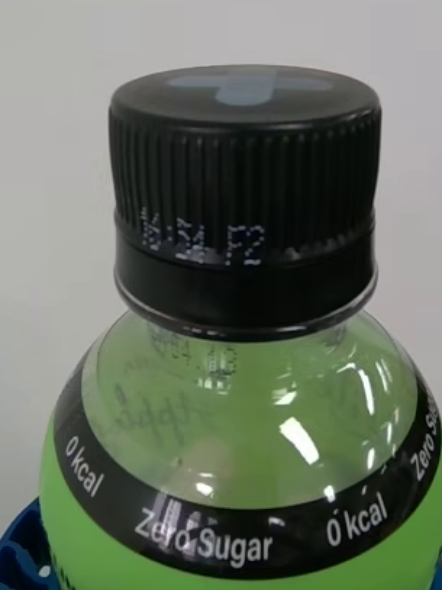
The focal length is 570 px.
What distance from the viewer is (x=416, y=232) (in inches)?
15.18

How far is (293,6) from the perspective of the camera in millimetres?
283

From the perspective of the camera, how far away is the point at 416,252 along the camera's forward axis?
1.293ft

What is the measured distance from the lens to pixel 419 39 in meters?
0.327

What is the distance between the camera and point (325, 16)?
29.3 centimetres

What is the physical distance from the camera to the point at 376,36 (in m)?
0.311

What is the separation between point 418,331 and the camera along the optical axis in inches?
16.97

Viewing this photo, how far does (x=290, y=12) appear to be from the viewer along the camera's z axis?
0.928 feet
